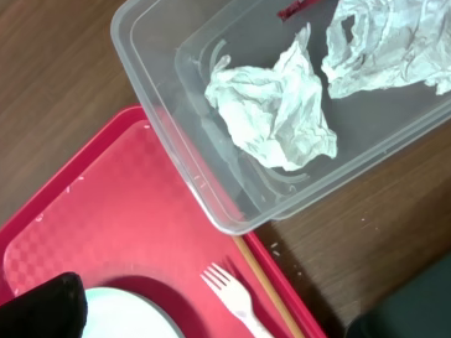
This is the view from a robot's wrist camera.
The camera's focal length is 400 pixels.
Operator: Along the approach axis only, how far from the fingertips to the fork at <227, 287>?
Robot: 20.4 centimeters
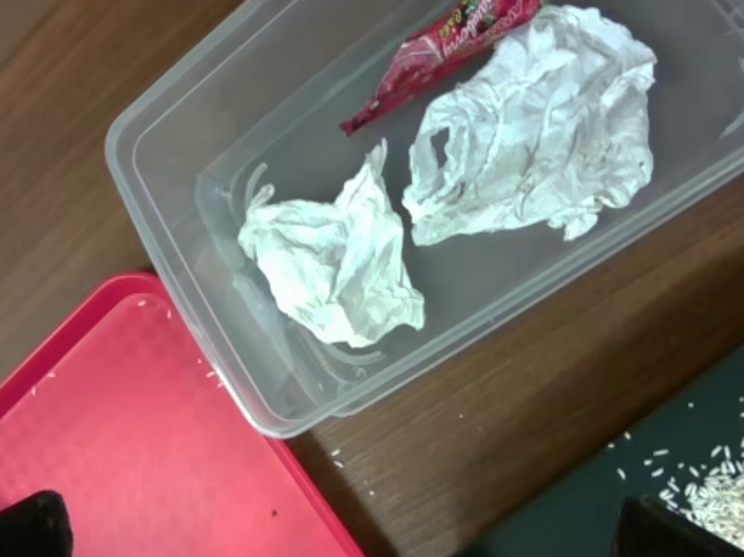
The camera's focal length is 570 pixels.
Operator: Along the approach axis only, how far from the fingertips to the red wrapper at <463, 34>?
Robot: 27.5 centimeters
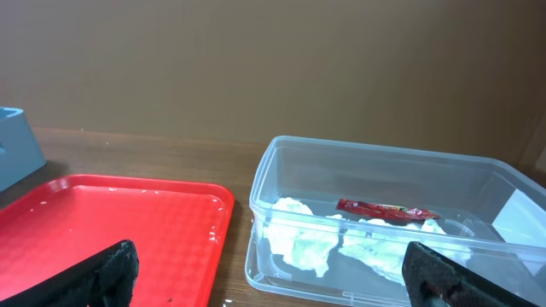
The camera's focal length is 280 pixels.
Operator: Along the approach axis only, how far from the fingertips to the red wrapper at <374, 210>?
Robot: 24.9 centimeters
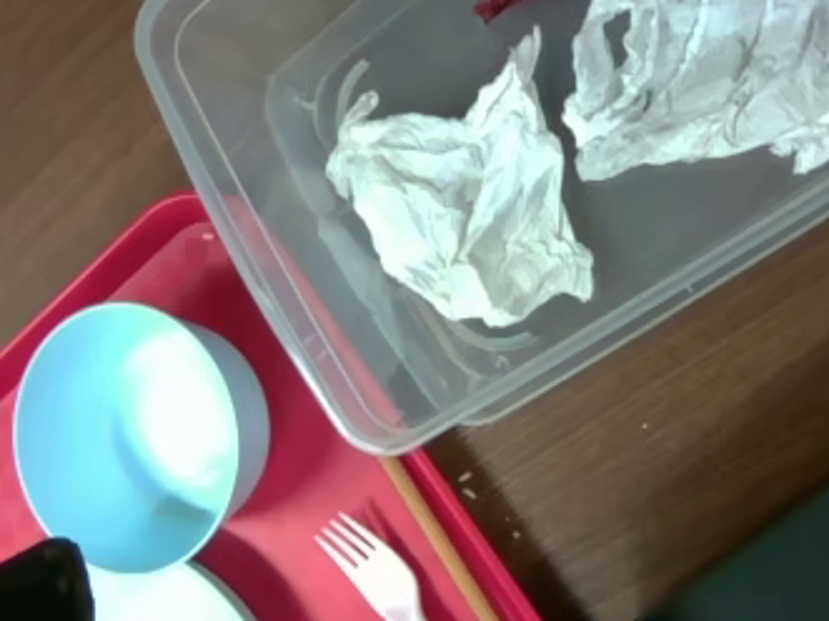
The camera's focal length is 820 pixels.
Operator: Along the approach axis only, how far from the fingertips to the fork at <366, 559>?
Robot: 20.4 centimeters
